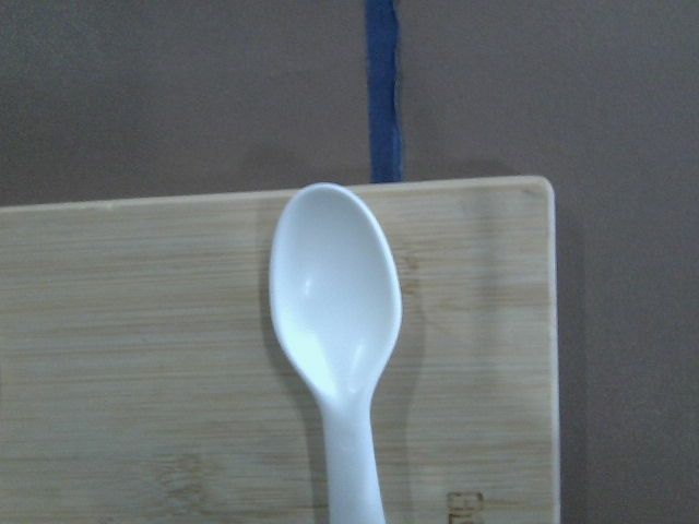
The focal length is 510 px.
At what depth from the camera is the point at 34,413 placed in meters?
0.14

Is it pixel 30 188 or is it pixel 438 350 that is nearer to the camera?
pixel 438 350

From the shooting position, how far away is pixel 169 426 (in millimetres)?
142

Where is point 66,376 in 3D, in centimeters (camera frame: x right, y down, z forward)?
(-8.0, 3.1, 14.3)

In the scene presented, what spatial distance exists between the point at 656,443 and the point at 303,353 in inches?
4.51

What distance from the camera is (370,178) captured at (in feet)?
0.50

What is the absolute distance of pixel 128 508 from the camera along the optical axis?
0.14 m

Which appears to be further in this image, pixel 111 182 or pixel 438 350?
pixel 111 182

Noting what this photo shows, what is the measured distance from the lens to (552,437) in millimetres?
138

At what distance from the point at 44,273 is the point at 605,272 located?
16.2 cm

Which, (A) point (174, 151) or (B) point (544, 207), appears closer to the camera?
(B) point (544, 207)

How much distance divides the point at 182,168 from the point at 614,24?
0.438 feet

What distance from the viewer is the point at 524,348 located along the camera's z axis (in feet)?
0.45

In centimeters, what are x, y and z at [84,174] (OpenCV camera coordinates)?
(-8.3, -2.8, 15.8)

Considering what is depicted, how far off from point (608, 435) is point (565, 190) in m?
0.08

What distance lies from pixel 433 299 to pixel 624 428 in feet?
0.25

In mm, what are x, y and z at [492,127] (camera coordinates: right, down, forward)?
(42, -41, 150)

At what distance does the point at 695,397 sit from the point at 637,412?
0.058 ft

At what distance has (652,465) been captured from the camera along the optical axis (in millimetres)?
156

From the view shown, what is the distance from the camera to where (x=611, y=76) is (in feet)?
0.48

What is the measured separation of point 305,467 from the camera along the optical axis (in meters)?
0.14
